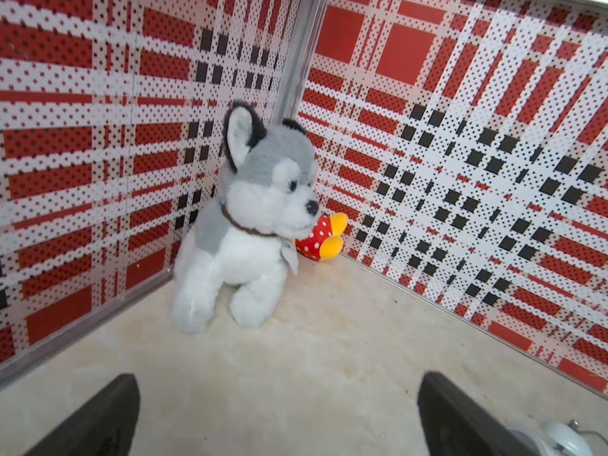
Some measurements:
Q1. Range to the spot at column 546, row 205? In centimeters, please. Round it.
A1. The spot at column 546, row 205 sits about 50 cm away.

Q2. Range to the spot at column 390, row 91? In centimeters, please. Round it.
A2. The spot at column 390, row 91 sits about 51 cm away.

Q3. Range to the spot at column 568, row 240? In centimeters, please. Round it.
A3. The spot at column 568, row 240 sits about 50 cm away.

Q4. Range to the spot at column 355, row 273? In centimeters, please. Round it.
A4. The spot at column 355, row 273 sits about 55 cm away.

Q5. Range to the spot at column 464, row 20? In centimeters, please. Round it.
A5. The spot at column 464, row 20 sits about 45 cm away.

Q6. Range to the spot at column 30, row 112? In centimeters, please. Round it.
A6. The spot at column 30, row 112 sits about 21 cm away.

